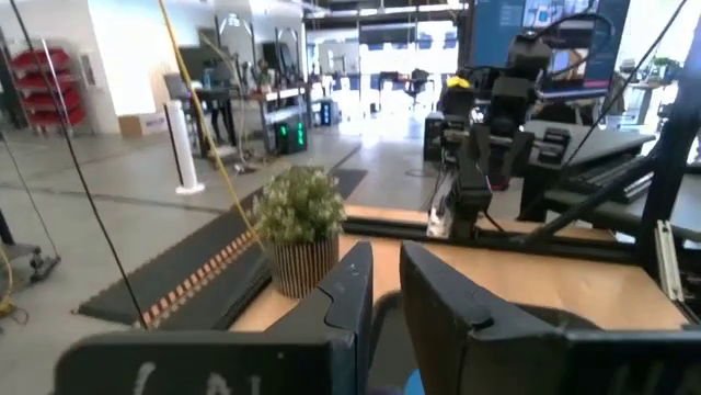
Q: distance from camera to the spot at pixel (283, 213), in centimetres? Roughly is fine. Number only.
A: 60
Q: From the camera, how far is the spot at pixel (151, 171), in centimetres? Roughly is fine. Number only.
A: 438
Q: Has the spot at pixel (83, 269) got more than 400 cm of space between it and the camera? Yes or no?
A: No
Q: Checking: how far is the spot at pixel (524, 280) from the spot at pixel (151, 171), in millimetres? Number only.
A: 4688
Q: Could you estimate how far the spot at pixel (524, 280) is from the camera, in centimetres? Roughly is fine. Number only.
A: 70
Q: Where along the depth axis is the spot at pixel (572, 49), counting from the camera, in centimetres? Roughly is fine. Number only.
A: 116
